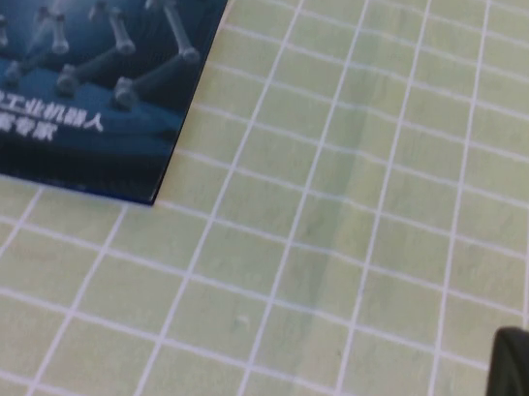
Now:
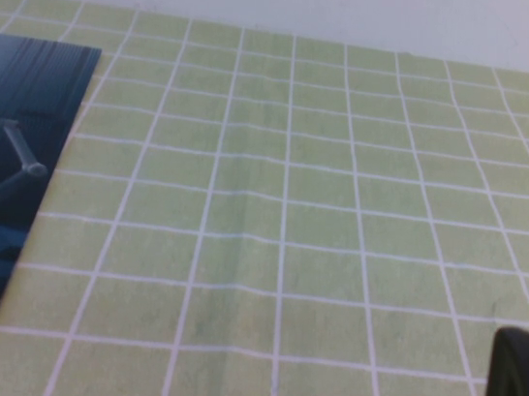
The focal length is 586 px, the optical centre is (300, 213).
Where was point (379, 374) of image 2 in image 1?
[448, 295]
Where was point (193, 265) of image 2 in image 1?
[311, 173]
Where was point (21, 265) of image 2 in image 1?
[177, 150]
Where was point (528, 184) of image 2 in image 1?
out of view
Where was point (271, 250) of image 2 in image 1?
[379, 170]
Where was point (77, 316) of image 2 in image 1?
[217, 202]
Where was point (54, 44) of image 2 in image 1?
out of view
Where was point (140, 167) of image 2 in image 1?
[278, 67]
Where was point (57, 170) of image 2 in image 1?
[208, 62]
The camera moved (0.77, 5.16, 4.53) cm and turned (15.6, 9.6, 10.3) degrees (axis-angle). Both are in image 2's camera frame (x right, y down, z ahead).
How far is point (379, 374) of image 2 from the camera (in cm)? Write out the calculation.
Match in image 1: (448, 295)
Lens distortion: small
With the camera's turn undone = (448, 295) rotated by (-15.6, -9.6, -10.3) degrees = (381, 441)
Disparity in y = 441 - 374 = 67 px
Pixels from centre = 441 - 213 = 228 px
Depth = (focal length * move down - pixels from centre * move ahead) / disparity = (586 * 5.16 - 228 * 4.53) / 67 = (3023.76 - 1032.84) / 67 = 1990.92 / 67 = 29.7 cm
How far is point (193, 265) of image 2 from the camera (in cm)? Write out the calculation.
Match in image 1: (311, 173)
Lens distortion: small
With the camera's turn undone = (311, 173) rotated by (-15.6, -9.6, -10.3) degrees = (218, 342)
Disparity in y = 342 - 265 = 77 px
Pixels from centre = 342 - 213 = 129 px
Depth = (focal length * move down - pixels from centre * move ahead) / disparity = (586 * 5.16 - 129 * 4.53) / 77 = (3023.76 - 584.37) / 77 = 2439.39 / 77 = 31.7 cm
